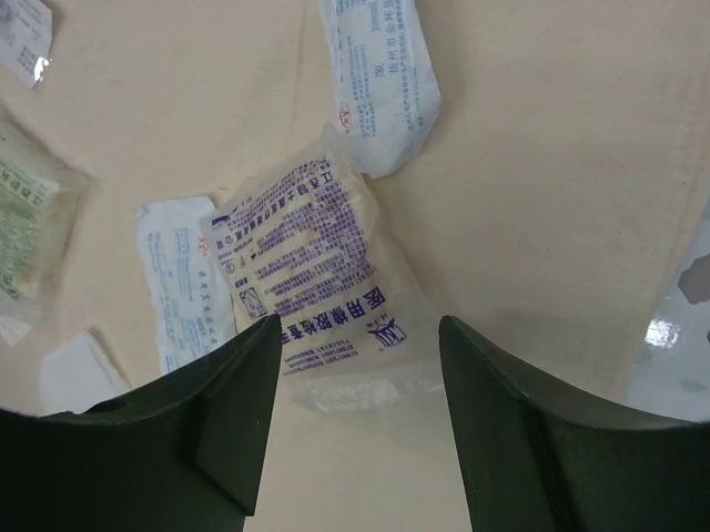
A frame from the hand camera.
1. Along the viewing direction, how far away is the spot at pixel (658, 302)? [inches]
6.2 in
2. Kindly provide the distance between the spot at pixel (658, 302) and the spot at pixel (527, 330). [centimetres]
4.7 cm
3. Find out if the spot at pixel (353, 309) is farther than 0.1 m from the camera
Yes
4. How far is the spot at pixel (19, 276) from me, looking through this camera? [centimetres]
26.4 cm
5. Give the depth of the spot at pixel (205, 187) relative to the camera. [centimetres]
21.5 cm
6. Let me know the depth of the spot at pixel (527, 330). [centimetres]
17.5 cm
